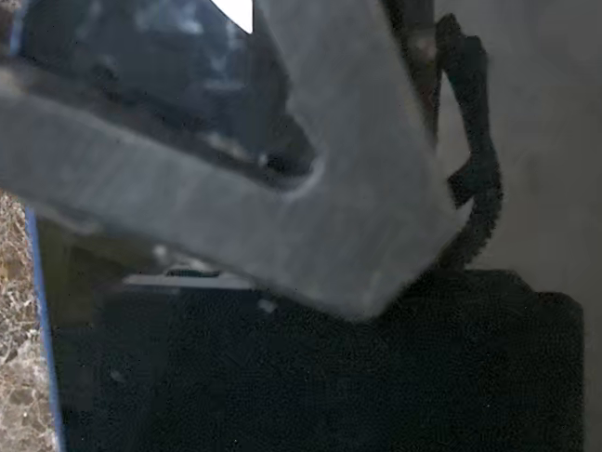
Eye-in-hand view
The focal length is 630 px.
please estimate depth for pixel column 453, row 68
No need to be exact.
6 centimetres
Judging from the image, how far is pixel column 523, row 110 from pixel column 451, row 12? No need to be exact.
1 centimetre
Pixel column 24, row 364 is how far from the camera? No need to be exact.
30 centimetres
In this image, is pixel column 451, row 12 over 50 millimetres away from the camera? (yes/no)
yes
